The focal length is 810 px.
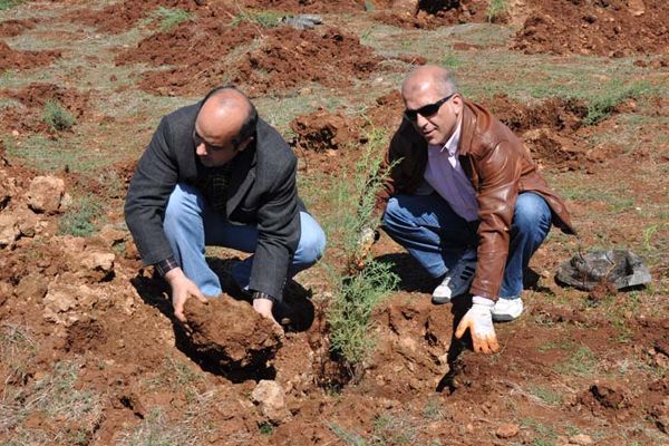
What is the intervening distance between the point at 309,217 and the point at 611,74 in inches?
219

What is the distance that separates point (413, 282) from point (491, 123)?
1.21m

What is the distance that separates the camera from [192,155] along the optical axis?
369 centimetres

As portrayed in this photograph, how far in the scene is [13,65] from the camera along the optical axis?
9.56m

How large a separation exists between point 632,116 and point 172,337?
16.4ft

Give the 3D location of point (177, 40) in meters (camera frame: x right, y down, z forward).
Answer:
(-1.94, -2.26, 10.06)

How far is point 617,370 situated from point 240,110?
2.11 metres

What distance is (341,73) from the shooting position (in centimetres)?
876

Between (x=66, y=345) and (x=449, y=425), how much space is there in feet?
5.76

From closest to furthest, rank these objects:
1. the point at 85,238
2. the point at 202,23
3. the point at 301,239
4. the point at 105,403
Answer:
the point at 105,403 → the point at 301,239 → the point at 85,238 → the point at 202,23

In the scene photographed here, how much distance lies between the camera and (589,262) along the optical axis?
4.53m

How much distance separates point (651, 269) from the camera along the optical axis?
15.1 feet

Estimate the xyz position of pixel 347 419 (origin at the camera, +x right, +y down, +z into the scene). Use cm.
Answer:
(5, 84, 345)

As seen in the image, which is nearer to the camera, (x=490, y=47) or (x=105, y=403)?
(x=105, y=403)

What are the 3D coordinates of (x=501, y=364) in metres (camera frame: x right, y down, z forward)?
(0.80, 0.67, 3.88)

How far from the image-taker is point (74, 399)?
337 cm

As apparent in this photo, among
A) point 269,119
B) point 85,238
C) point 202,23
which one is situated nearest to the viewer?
point 85,238

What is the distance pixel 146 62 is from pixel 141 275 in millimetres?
6053

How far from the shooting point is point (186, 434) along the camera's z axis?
10.7 ft

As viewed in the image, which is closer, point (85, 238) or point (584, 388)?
point (584, 388)

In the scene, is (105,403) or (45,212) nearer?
(105,403)

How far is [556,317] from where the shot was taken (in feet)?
13.8

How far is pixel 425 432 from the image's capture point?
3395 millimetres
